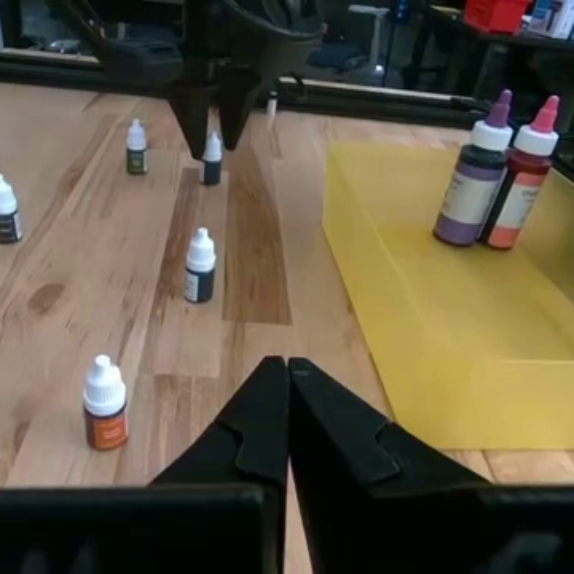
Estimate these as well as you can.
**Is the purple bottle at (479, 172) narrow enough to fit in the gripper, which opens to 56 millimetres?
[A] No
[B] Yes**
B

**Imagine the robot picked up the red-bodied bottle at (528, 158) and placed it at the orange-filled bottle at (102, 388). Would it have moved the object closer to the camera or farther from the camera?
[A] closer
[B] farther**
A

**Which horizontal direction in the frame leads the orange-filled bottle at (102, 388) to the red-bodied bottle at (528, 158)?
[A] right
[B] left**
A

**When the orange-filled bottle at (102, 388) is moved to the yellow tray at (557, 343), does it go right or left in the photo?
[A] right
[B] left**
A

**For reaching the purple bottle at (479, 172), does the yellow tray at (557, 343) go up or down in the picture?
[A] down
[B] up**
B

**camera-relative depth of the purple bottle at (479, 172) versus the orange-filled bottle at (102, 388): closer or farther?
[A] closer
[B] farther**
B

